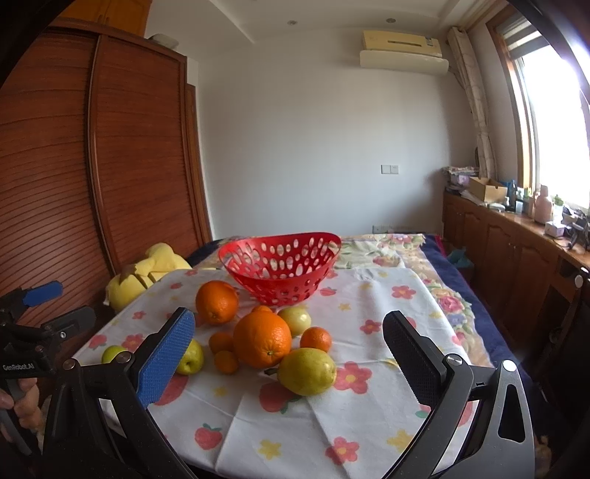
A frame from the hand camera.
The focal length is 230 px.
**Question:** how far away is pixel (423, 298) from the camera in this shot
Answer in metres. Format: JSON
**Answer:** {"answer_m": 0.38}

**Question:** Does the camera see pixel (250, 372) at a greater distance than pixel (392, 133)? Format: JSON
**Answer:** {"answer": false}

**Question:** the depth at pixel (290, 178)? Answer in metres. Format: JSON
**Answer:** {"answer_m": 2.16}

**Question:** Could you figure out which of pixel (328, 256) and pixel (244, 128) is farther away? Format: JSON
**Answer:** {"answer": "pixel (244, 128)"}

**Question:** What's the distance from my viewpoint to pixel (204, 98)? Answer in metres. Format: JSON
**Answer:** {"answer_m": 2.02}

